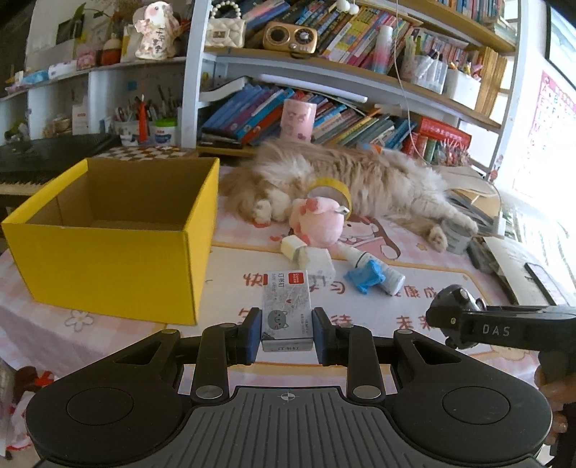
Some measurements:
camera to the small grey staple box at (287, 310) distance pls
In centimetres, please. 14.2 cm
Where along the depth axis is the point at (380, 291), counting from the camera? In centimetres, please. 36.5 cm
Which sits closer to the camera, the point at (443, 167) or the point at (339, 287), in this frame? the point at (339, 287)
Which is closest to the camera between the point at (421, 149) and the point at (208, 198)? the point at (208, 198)
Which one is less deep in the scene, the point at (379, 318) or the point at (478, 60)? the point at (379, 318)
